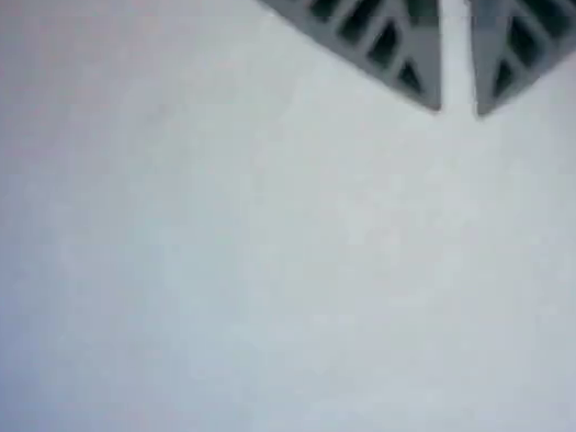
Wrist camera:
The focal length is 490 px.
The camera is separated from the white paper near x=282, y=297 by 187 mm.
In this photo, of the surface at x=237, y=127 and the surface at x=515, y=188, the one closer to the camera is the surface at x=515, y=188.
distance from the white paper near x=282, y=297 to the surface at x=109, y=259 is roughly 75 mm
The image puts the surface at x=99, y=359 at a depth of 186 mm.
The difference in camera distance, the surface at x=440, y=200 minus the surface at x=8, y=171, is -37 mm.
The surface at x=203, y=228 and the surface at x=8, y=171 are 101 mm apart.
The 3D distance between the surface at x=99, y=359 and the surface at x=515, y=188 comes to 172 mm.
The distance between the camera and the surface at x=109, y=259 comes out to 206 mm.
